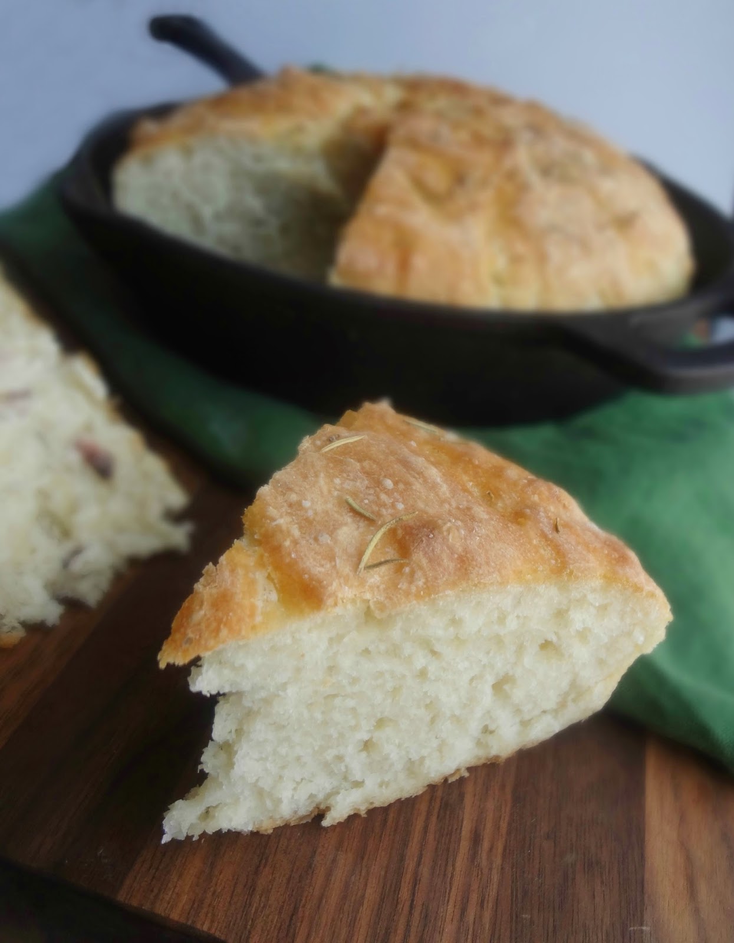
Which object, the chopped rosemary on crust at (379, 537) or the baked bread in skillet at (410, 195), has more distance to the camera?

baked bread in skillet

From where this photo was taken, how far away is pixel (677, 734), in cm?

32.4

What is the true 3D distance from the black skillet handle at (205, 46) to the triangular bread slice at (398, 626), in cm?

28.6

Depth to the black skillet handle at (205, 46), please. [cm]

47.4

